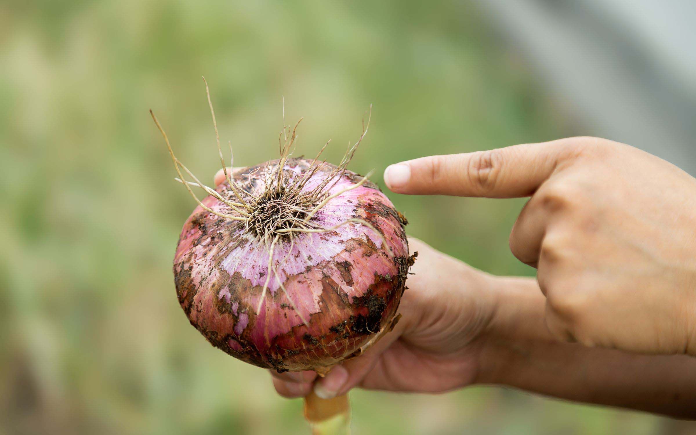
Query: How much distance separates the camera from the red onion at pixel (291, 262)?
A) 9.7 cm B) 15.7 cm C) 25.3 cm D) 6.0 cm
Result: C
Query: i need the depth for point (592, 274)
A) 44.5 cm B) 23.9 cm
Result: B
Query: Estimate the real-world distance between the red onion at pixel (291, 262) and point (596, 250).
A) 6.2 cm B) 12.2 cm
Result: B
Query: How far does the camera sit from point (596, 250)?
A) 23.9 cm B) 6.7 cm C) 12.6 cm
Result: A
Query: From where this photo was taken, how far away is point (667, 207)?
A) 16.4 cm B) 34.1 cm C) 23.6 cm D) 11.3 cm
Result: C
